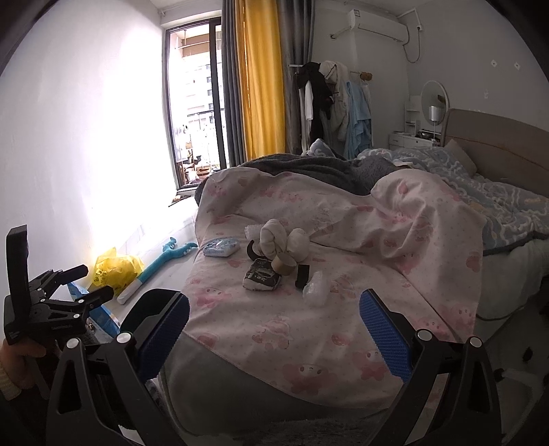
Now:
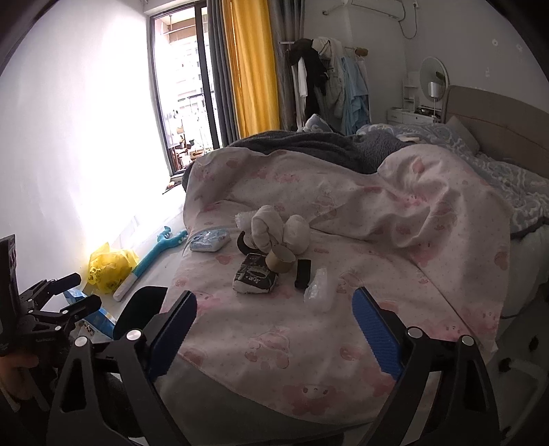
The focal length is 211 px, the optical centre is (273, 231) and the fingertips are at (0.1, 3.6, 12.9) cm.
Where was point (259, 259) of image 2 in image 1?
[266, 263]
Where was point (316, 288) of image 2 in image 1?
[313, 285]
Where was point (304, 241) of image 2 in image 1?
[304, 250]
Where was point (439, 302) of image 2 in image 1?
[420, 301]
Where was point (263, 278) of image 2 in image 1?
[269, 277]
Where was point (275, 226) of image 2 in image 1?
[280, 237]
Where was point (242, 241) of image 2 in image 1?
[250, 248]
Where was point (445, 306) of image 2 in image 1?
[425, 305]
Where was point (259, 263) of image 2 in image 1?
[266, 266]
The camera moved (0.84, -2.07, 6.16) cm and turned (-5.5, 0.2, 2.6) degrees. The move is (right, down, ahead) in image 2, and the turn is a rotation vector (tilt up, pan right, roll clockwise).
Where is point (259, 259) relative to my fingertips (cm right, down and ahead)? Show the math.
Same point in image 1: (266, 263)
Lens distortion: small
Corrected for the turn = (266, 263) rotated by (5.5, -0.2, -2.6) degrees = (266, 243)
Disparity in y = 243 − 259 = -16 px
Pixels from centre = 243 − 231 = 12 px
Depth = (focal length × move down − pixels from centre × move ahead) / disparity = (211 × (-2.07) − 12 × 6.16) / (-16) = (-436.77 − 73.92) / (-16) = -510.69 / (-16) = 31.9 cm
Right of the camera = (x − centre x) × depth / focal length = (259 − 273) × 31.9 / 211 = -2.1 cm
Down from the camera = (y − centre y) × depth / focal length = (259 − 231) × 31.9 / 211 = 4.2 cm
Offset = (right, down, depth) − fingertips = (-2.1, 4.2, 31.9) − (0.1, 3.6, 12.9) = (-2.2, 0.6, 19.0) cm
Between the fingers? no
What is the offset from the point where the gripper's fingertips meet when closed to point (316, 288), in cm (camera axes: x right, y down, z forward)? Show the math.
Same point in image 1: (313, 285)
Lens distortion: small
Corrected for the turn = (313, 285) rotated by (5.5, -0.2, -2.6) degrees = (313, 262)
Disparity in y = 262 − 288 = -26 px
Pixels from centre = 262 − 231 = 31 px
Depth = (focal length × move down − pixels from centre × move ahead) / disparity = (211 × (-2.07) − 31 × 6.16) / (-26) = (-436.77 − 190.96) / (-26) = -627.73 / (-26) = 24.1 cm
Right of the camera ≈ 5.1 cm
Down from the camera ≈ 6.8 cm
Offset = (right, down, depth) − fingertips = (5.1, 6.8, 24.1) − (0.1, 3.6, 12.9) = (5.0, 3.2, 11.2) cm
Between the fingers? no
